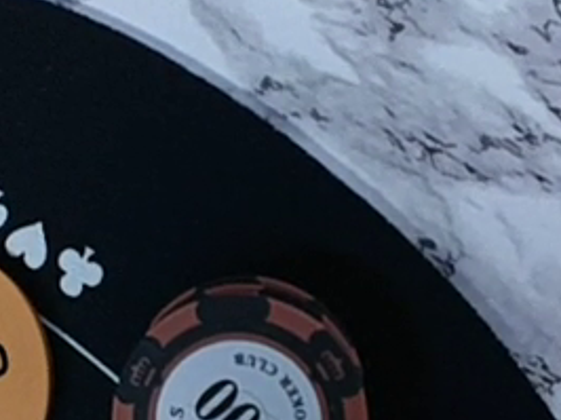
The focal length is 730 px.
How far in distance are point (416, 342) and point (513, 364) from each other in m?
0.018

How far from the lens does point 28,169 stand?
13.1 centimetres

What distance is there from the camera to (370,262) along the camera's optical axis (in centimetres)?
12.4

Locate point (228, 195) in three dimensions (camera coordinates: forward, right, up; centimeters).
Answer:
(12.7, -0.9, 0.3)

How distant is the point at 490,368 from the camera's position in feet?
0.392

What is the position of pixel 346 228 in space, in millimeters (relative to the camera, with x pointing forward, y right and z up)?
(125, 11, -3)

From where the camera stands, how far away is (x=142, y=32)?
13.7 cm

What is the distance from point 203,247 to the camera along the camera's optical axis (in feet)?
0.413

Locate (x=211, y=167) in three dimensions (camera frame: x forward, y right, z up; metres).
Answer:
(0.129, -0.012, 0.008)

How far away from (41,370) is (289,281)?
4.6 centimetres

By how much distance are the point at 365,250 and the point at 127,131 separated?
48 millimetres

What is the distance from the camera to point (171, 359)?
109 mm

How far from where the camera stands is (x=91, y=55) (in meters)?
0.134

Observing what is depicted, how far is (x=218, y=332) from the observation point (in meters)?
0.110

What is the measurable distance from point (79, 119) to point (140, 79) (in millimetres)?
13

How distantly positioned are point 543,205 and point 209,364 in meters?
0.066

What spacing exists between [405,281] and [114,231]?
5.2 cm

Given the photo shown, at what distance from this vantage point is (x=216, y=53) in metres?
0.135
